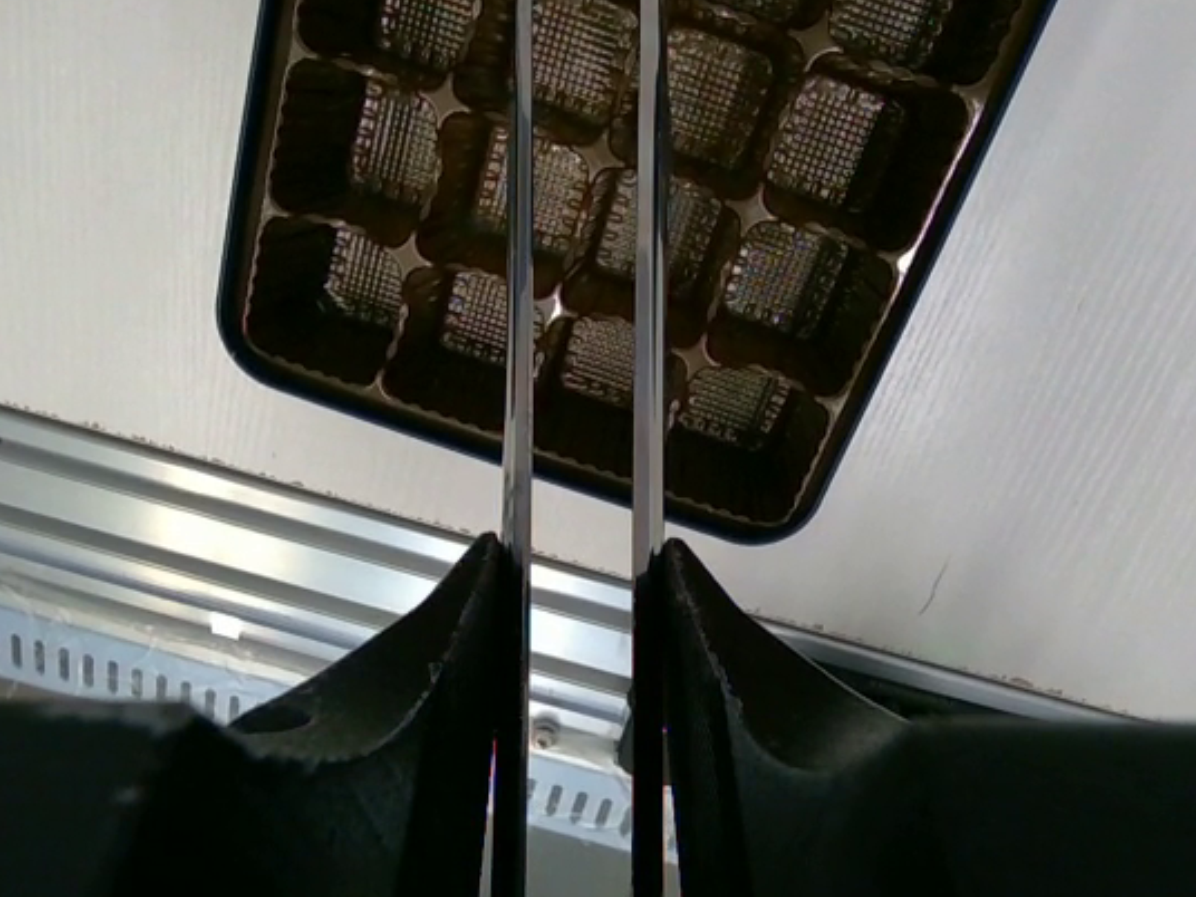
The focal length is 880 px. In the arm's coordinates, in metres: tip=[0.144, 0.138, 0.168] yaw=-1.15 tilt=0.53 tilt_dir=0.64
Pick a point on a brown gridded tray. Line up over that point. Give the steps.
Brown gridded tray: at (786, 90)
Spot straight below the gripper: (650, 337)
Offset right in the picture ≈ 0.037 m
Offset up in the picture ≈ 0.078 m
Picture right, in the arm's axes = (cos(yaw), sin(yaw)) = (cos(-1.15), sin(-1.15)) = (0.408, -0.913)
Picture up, in the arm's axes = (-sin(yaw), cos(yaw)) = (0.913, 0.408)
Move = offset right × picture right + offset up × picture up = 0.037 × (0.408, -0.913) + 0.078 × (0.913, 0.408) = (0.086, -0.002) m
Target = tip + move = (0.144, 0.138) + (0.086, -0.002) = (0.230, 0.136) m
Distance to move = √(0.086² + (-0.002)²) = 0.086 m
Lined up to begin with (within 0.02 m)? 0.086 ≥ 0.02, so no
